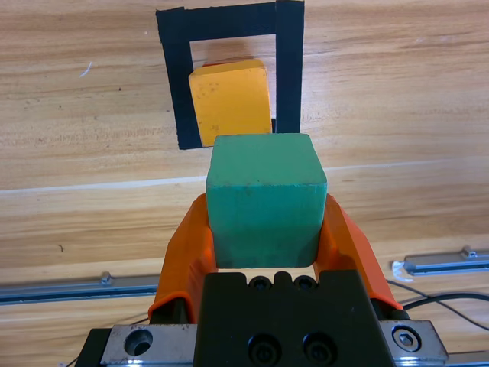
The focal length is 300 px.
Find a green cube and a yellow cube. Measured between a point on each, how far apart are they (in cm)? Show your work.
Green cube: at (265, 185), depth ≈ 9.8 cm
Yellow cube: at (230, 92), depth ≈ 15.6 cm
Offset across the image ≈ 5.0 cm
Depth offset = 15.6 - 9.8 = 5.8 cm
Total distance = √(offset across the image² + depth offset²) = √(5.0² + 5.8²) = 7.7 cm
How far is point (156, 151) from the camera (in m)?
0.255
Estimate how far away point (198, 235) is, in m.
0.106
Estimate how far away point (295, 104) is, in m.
0.240
